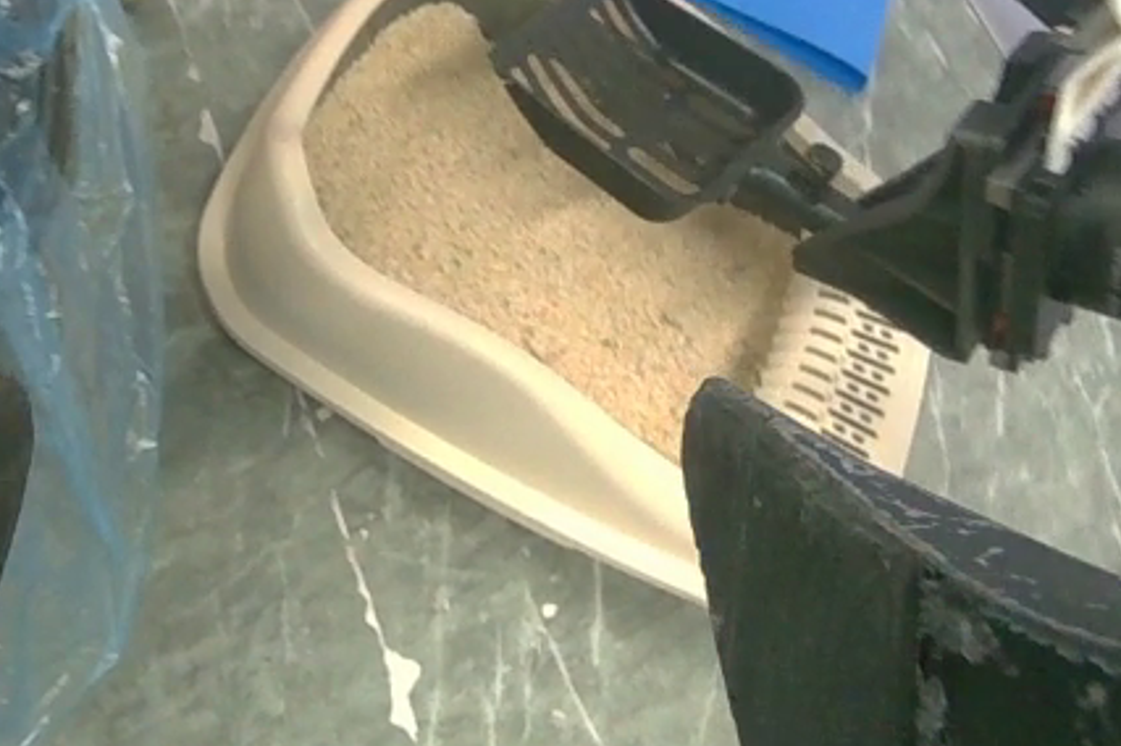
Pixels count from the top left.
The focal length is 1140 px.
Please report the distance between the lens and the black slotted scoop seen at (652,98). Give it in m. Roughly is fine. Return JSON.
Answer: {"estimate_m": 0.50}
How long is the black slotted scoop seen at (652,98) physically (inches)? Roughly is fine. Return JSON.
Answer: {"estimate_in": 6}
